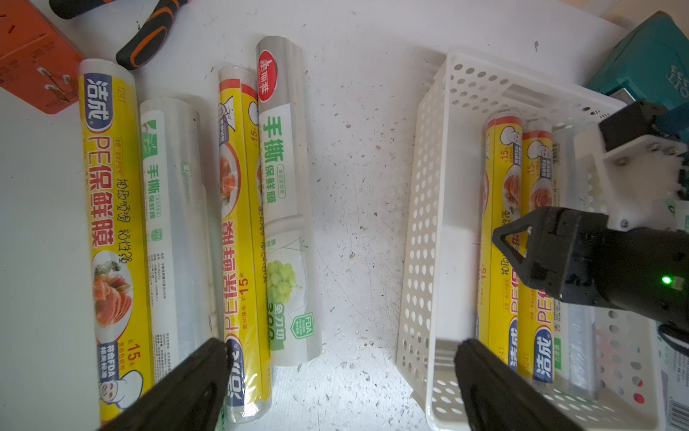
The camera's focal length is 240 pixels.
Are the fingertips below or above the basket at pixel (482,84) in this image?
Below.
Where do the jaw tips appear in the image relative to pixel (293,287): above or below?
Below.
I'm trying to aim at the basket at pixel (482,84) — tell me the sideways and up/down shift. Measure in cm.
16 cm to the right, 9 cm up.
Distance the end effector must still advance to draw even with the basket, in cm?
Approx. 25 cm.
